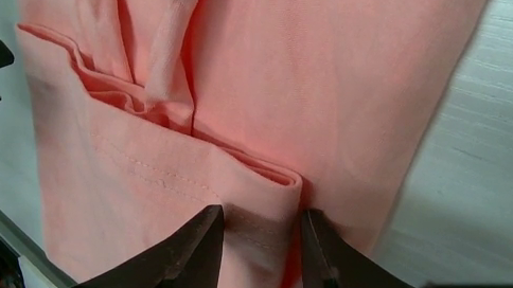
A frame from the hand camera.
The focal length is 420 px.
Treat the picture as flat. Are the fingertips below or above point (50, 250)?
above
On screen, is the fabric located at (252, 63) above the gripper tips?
yes
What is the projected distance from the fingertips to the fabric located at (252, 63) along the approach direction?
37mm
